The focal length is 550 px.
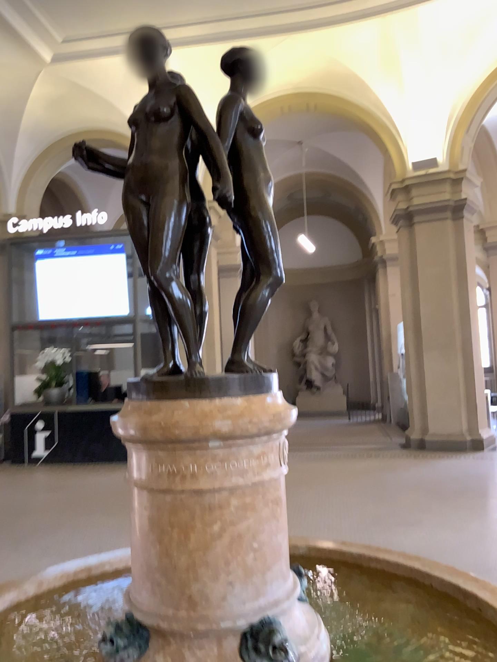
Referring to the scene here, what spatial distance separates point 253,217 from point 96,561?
1.59 m

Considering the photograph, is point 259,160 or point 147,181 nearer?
point 147,181

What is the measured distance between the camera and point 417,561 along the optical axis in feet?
6.83

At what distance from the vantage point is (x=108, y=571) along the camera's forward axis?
222 cm

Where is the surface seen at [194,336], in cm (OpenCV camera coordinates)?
(-15, 2, 150)

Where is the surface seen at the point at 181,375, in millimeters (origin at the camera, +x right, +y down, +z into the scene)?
(-183, 123, 1474)

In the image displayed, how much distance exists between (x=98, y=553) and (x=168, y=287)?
4.79ft

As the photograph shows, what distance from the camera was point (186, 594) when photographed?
4.50 feet

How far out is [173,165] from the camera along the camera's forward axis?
1.47 m

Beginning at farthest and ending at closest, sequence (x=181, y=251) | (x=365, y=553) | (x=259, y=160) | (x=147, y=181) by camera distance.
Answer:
(x=365, y=553), (x=181, y=251), (x=259, y=160), (x=147, y=181)

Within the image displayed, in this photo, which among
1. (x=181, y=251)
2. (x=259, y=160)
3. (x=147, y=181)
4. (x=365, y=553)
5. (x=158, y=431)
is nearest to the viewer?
(x=158, y=431)

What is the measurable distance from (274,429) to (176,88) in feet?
3.17

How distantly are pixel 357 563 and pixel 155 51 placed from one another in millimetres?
1969

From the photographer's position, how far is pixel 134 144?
4.90ft

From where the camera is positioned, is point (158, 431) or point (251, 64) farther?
point (251, 64)

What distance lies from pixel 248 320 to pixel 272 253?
20 centimetres

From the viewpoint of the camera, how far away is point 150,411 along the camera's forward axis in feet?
4.54

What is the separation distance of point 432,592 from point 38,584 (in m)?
1.46

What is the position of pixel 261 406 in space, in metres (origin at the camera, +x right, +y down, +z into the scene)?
(0.03, 0.20, 1.43)

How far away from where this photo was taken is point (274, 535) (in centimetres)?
148

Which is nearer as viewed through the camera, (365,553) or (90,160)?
(90,160)

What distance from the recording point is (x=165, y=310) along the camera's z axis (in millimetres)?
1475

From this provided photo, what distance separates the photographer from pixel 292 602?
1.55m
